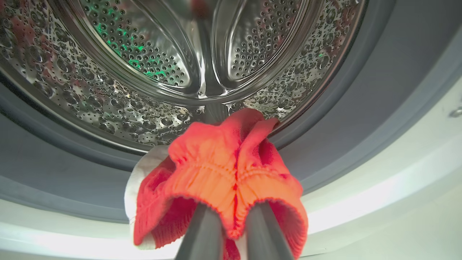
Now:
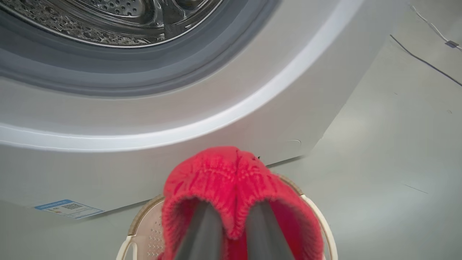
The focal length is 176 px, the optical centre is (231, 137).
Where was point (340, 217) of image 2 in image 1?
out of view
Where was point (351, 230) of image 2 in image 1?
out of view
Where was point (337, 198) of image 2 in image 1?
out of view
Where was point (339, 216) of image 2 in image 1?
out of view
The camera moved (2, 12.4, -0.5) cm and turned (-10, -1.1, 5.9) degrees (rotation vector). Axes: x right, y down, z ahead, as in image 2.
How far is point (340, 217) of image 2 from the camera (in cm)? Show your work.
Same point in image 1: out of view, so can't triangulate
Depth by eye ≈ 45.4 cm
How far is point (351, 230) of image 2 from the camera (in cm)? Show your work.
Same point in image 1: out of view, so can't triangulate
Depth by eye ≈ 43.9 cm
